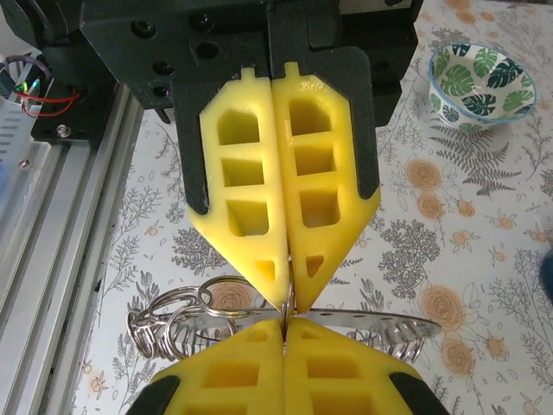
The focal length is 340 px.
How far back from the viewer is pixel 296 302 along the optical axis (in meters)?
0.09

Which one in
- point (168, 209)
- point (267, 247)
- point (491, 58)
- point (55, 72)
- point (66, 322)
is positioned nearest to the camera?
point (267, 247)

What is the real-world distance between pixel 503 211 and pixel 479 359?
162 mm

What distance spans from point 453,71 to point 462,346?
0.33 metres

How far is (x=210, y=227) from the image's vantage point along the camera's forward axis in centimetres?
8.8

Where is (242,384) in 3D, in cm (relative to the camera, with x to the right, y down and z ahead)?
(-0.8, 3.8, 7.1)

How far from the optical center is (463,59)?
41.4cm

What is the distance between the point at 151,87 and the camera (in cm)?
11.3

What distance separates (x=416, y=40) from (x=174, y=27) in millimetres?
78

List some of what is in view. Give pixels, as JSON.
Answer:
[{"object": "keyring", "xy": [373, 322]}]

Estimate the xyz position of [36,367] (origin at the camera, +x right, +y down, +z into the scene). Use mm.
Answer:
(-191, 127, 263)

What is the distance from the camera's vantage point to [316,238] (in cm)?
8.8

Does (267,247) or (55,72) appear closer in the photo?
(267,247)

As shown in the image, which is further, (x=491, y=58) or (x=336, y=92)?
(x=491, y=58)

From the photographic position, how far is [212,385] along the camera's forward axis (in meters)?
0.07

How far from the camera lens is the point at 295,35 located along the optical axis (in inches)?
3.47

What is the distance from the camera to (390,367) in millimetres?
64

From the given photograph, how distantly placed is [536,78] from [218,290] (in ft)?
1.71
